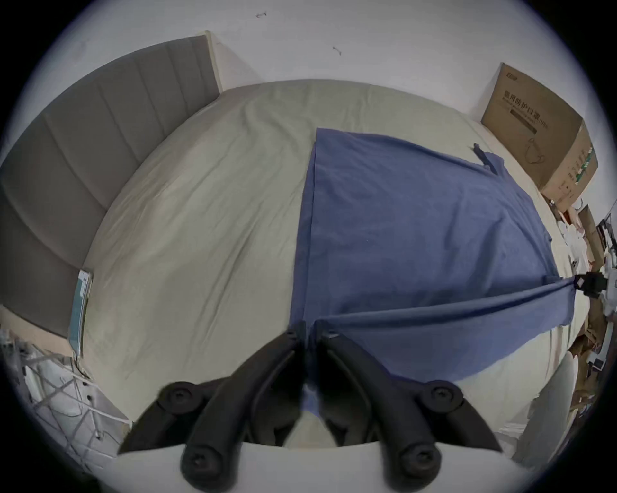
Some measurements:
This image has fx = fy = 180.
1. please estimate depth for the spot at pixel column 167, row 184
0.26 meters.
2. Taking 0.31 meters as the threshold, is the spot at pixel column 202, row 311 beyond it from the camera?
No.
3. Tell me which of the spot at pixel column 161, row 180 and the spot at pixel column 326, row 307 is more distant from the lens.
The spot at pixel column 161, row 180.
4. distance camera the spot at pixel column 164, row 198
0.24 meters.
5. Tell me the distance from the viewpoint to the spot at pixel column 326, row 307.
0.16 meters.
6. Kindly provide the distance between the spot at pixel column 161, row 180 and the spot at pixel column 202, row 311.
0.30 meters.
7. Please report the distance between the lens and the spot at pixel column 248, row 218.
0.21 meters.
